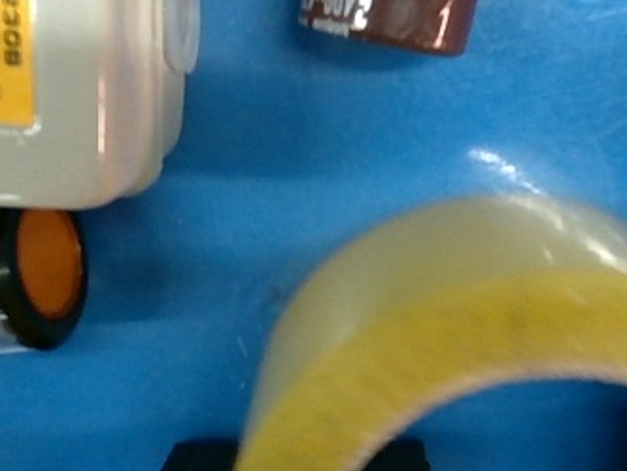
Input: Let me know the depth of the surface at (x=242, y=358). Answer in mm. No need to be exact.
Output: The surface at (x=242, y=358) is at a depth of 164 mm.
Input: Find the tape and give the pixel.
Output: (x=561, y=316)
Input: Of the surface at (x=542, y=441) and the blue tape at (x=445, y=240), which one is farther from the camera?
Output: I don't see any blue tape in this image.
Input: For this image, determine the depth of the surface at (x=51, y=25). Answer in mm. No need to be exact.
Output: From the lens, the surface at (x=51, y=25) is about 95 mm away.
